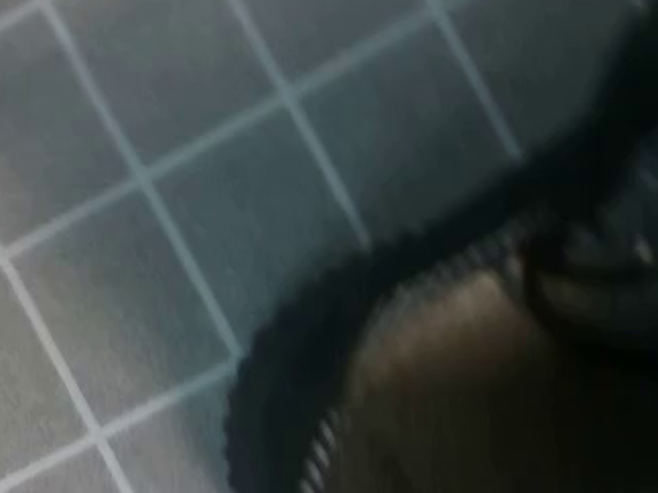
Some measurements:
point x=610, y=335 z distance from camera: 270 millimeters
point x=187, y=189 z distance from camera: 285 millimeters
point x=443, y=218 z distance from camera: 282 millimeters
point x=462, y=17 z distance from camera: 284 millimeters
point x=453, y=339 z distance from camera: 277 millimeters
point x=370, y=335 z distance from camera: 278 millimeters
